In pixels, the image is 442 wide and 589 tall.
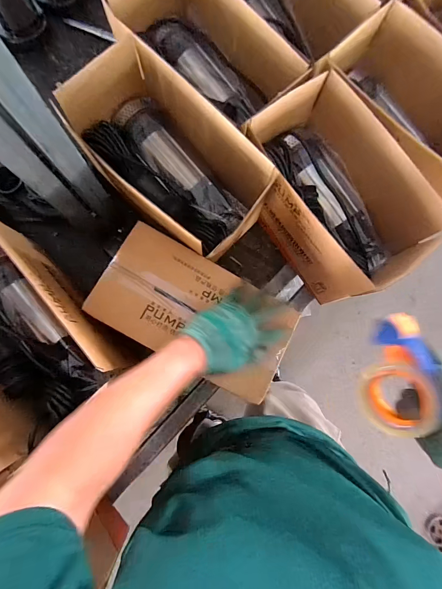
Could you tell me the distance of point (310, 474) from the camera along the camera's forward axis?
0.326 meters

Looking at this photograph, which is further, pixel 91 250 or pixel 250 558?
pixel 91 250

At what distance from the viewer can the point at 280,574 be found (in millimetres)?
202

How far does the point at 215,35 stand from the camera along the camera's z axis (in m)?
0.612

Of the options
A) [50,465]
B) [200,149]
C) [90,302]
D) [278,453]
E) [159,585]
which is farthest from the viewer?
[200,149]

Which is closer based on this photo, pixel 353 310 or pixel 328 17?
pixel 328 17

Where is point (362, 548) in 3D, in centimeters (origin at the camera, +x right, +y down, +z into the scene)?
(10.4, 18.7, 21.8)

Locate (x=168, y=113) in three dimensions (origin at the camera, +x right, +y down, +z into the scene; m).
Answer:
(-0.106, -0.365, 0.596)

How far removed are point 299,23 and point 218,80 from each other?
0.664 ft

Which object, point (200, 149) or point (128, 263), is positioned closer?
point (128, 263)

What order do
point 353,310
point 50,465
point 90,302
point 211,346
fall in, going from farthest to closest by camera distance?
1. point 353,310
2. point 90,302
3. point 211,346
4. point 50,465

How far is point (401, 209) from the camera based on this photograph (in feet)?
1.980

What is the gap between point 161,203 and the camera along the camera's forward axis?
0.552 metres

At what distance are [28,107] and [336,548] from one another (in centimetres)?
50.9

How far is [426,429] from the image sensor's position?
0.397 metres

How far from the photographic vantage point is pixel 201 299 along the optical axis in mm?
515

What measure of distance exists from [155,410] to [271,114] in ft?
1.700

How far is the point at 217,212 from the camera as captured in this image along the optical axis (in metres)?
0.589

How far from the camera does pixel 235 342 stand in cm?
46.2

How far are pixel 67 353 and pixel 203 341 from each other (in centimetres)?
25.9

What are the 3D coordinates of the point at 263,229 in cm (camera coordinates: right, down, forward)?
(9.4, -14.3, 65.5)

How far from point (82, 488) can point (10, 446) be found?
0.218 meters

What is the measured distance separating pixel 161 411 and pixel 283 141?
0.524m
